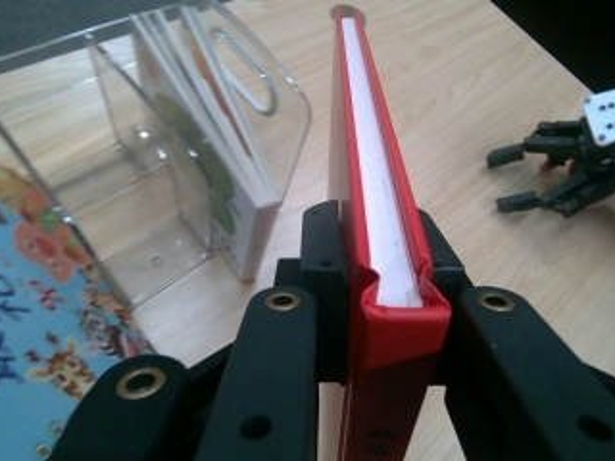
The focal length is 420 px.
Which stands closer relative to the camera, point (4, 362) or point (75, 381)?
point (4, 362)

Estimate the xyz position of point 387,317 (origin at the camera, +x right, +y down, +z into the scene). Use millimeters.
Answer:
(13, 14, 67)

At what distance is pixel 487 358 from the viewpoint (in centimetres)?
6.3

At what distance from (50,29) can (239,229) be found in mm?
1442

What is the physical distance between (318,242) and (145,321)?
283 mm

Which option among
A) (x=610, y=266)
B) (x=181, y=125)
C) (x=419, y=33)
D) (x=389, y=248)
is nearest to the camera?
(x=389, y=248)

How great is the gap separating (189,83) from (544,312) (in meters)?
0.393

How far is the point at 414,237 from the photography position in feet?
0.259

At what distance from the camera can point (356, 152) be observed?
0.338 ft

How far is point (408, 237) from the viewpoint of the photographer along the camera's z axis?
0.080 m

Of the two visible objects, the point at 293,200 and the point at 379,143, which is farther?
the point at 293,200

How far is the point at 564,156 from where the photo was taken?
451mm

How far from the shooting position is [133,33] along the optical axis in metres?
0.295

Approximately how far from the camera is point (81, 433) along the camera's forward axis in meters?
0.052

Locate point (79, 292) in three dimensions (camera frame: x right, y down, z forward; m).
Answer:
(-0.153, 0.042, 0.285)

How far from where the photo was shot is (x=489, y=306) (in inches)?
2.88

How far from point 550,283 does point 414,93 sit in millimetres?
272

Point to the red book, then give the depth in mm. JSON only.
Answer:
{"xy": [375, 193], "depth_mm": 91}
